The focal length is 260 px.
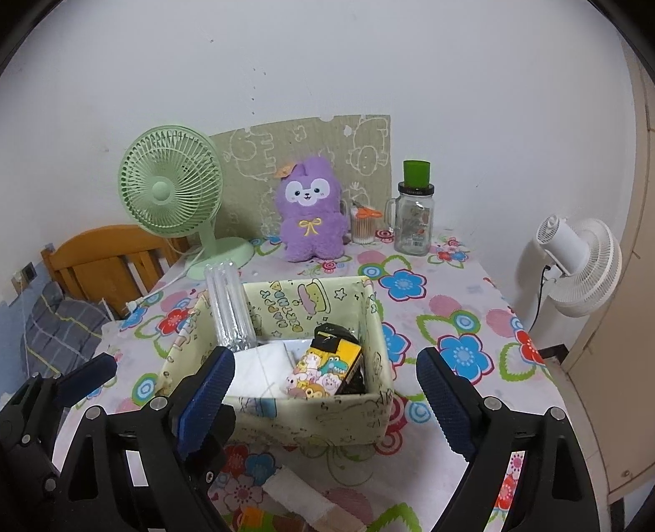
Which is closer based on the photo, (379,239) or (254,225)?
(379,239)

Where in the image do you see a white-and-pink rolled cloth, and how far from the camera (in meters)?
[302, 499], 0.145 meters

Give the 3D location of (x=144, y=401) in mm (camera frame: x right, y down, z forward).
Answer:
(-246, 178, 242)

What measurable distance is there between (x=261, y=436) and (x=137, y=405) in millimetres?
206

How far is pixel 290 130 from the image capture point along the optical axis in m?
0.514

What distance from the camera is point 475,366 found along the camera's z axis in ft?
0.857

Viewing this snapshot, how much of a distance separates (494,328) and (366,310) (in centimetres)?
22.0

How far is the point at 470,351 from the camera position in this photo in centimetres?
28.2

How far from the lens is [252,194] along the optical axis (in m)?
0.592

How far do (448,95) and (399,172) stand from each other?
0.772 ft

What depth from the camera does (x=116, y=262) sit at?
0.661 m

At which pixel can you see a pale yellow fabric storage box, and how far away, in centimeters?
(310,424), 16.7 centimeters

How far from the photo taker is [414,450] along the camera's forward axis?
189 mm

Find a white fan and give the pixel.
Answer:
(576, 266)

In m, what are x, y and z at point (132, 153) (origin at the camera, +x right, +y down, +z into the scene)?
(-0.338, -0.202, 0.319)

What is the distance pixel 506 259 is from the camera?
646mm

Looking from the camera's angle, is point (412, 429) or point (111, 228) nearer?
point (412, 429)

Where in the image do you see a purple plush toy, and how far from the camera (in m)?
(312, 210), 0.489 m

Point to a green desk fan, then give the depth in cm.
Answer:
[173, 191], 36.0 cm

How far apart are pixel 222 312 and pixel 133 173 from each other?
32.8 centimetres

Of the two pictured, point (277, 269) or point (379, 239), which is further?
point (379, 239)

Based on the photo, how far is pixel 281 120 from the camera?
0.502 m

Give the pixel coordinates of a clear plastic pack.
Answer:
[229, 303]
